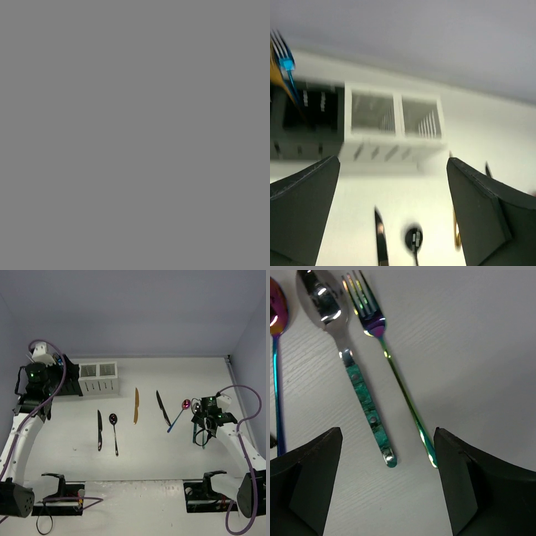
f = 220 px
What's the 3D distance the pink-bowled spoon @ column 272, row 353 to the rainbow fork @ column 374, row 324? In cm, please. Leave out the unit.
11

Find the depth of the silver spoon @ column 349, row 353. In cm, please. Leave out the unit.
21

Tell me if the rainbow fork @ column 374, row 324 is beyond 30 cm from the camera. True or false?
False

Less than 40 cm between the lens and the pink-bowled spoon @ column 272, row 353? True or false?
True

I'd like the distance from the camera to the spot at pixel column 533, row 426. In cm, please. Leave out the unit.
23

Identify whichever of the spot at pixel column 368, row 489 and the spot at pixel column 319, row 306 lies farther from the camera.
spot at pixel column 368, row 489

